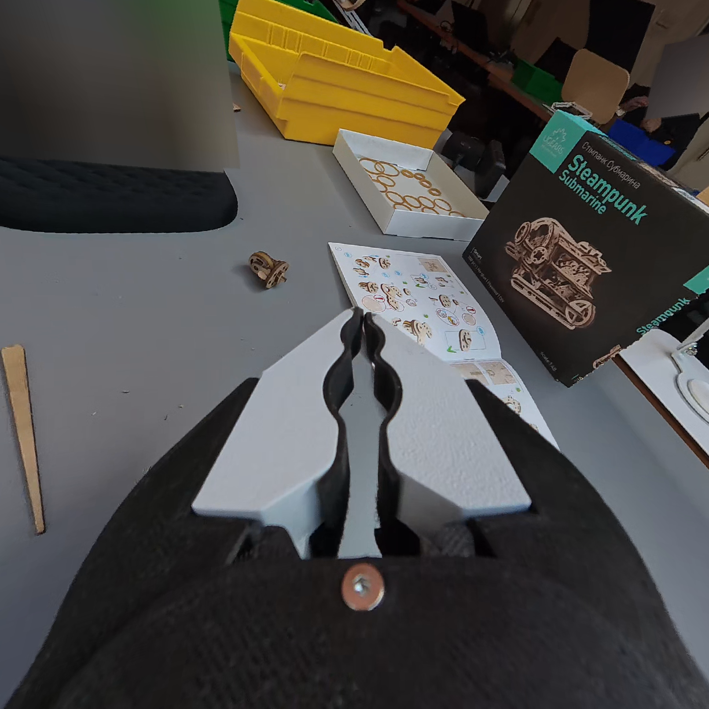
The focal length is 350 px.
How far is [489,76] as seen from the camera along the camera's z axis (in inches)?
73.30

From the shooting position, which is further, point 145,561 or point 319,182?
point 319,182

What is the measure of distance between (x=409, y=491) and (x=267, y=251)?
0.293m

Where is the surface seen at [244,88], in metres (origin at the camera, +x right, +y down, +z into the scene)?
(-0.164, -0.403, 0.525)

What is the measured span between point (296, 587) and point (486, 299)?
0.389 meters

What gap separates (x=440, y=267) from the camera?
0.393 metres

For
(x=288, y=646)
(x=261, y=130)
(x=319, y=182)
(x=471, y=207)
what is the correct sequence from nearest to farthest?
(x=288, y=646)
(x=319, y=182)
(x=261, y=130)
(x=471, y=207)

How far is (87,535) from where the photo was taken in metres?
0.167

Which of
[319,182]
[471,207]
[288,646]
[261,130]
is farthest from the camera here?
[471,207]

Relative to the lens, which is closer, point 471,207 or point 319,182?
point 319,182

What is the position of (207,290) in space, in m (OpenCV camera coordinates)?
(-0.110, -0.050, 0.273)

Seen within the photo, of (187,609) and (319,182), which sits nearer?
(187,609)

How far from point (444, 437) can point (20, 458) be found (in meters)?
0.204

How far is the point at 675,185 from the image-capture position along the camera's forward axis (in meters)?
0.257

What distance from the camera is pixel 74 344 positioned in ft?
0.709

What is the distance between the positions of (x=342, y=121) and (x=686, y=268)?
1.418 ft

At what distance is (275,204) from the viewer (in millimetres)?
370

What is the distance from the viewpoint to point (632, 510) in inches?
10.85

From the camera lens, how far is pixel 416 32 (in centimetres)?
267.1

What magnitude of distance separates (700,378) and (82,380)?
63.7 cm

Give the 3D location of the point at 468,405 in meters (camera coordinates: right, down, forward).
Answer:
(0.028, 0.012, 0.086)

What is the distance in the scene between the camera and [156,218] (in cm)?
28.3

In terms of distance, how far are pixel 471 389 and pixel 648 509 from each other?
30.6 centimetres
